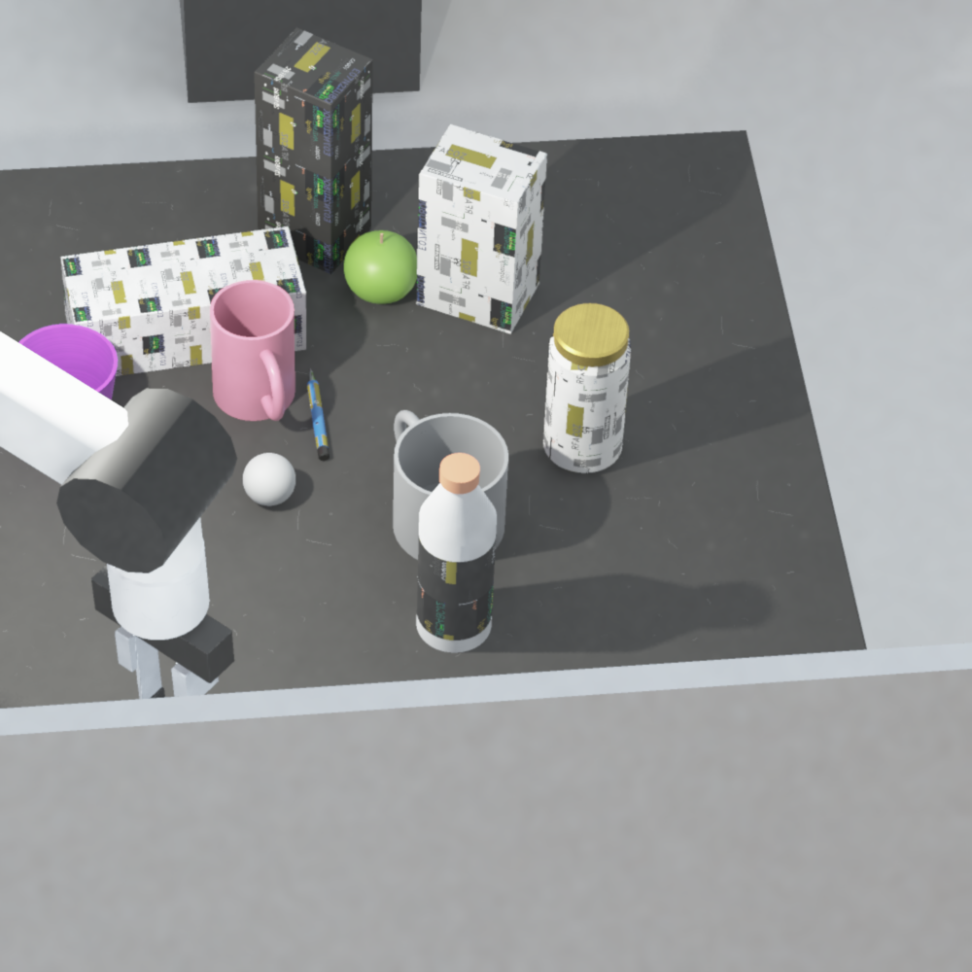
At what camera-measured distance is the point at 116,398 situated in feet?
9.680

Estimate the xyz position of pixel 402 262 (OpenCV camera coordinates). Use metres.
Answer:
(-0.070, -0.189, 2.996)

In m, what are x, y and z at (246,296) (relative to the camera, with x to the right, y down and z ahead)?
(-0.198, -0.156, 2.921)

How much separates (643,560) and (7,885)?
31.18 inches

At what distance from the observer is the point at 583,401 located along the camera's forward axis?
111.80 inches

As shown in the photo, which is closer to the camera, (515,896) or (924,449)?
(515,896)

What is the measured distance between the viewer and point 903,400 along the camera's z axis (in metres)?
4.101

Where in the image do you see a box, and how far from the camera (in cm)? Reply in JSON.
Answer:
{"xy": [315, 146], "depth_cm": 295.0}

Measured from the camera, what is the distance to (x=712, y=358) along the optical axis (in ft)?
9.850

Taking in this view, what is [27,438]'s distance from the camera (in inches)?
94.40

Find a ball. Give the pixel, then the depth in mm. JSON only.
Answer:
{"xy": [268, 479], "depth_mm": 2846}

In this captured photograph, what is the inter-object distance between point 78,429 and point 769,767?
1.747ft

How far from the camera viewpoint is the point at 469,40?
14.737 ft

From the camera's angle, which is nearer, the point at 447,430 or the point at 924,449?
the point at 447,430

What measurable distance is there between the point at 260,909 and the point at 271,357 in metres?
0.715

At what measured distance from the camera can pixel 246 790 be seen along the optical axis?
7.103ft

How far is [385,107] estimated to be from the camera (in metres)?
4.404

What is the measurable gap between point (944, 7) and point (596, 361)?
6.226 ft

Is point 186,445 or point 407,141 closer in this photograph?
point 186,445
